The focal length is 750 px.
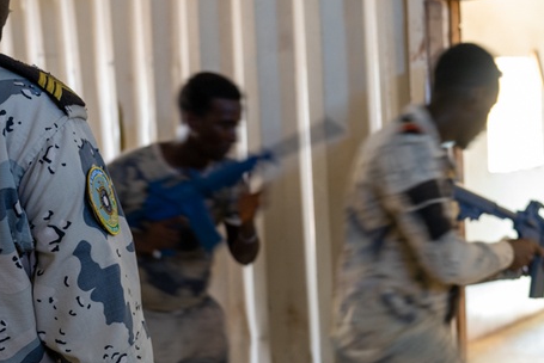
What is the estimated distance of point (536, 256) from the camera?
8.43 ft

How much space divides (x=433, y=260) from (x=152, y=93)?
81.1 inches

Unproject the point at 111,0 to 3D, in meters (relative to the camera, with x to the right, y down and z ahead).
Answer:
(-0.84, -0.95, 4.01)

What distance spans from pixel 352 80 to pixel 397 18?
0.31m

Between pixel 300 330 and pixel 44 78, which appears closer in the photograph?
pixel 44 78

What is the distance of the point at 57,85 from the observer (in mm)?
1247

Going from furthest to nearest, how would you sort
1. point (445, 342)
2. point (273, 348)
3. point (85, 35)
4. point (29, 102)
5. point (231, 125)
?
point (85, 35)
point (273, 348)
point (231, 125)
point (445, 342)
point (29, 102)

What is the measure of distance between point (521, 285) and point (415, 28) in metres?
4.37

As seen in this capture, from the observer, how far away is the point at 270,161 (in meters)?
2.95

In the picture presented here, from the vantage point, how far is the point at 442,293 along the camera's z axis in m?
2.44

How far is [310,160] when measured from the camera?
318 cm

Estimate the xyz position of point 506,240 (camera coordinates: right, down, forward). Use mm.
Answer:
(806, 204, 2545)

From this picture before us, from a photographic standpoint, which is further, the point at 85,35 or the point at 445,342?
the point at 85,35

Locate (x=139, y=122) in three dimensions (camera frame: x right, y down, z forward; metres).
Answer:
(-0.69, -0.31, 3.98)

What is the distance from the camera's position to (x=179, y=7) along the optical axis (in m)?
3.66

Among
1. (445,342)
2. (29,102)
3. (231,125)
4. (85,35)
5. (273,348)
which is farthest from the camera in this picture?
(85,35)

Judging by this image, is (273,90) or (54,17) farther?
(54,17)

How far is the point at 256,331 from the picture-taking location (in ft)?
11.5

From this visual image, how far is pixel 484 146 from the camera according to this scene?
6093 millimetres

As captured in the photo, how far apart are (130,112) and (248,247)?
132 centimetres

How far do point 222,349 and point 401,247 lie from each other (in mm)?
958

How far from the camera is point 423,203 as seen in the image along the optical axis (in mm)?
2258

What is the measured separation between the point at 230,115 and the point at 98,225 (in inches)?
67.8
